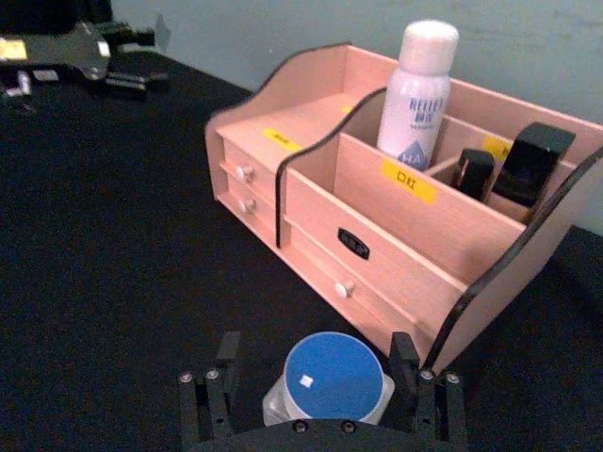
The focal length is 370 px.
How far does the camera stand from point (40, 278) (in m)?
0.31

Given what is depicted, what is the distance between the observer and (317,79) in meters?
0.41

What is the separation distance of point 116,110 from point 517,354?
0.61 m

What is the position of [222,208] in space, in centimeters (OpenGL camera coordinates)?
(-8.2, 1.9, -39.9)

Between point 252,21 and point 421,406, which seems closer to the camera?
point 421,406

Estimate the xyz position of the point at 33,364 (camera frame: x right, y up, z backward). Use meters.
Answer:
(-0.185, -0.096, -0.255)

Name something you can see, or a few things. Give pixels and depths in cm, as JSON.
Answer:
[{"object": "jar", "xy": [336, 379], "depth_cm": 19.8}]

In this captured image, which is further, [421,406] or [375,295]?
[375,295]

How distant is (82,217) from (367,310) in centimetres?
30.0

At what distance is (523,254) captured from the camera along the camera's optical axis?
221 millimetres

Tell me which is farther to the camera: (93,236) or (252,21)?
(252,21)

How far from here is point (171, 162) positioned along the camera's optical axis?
0.47m

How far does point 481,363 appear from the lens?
0.26 meters

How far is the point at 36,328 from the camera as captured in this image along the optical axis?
27.7cm

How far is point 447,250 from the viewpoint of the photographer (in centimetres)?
27.0

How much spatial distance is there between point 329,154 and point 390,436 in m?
0.25

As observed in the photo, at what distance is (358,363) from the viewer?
0.20 metres

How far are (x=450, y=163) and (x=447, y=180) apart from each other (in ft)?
0.04
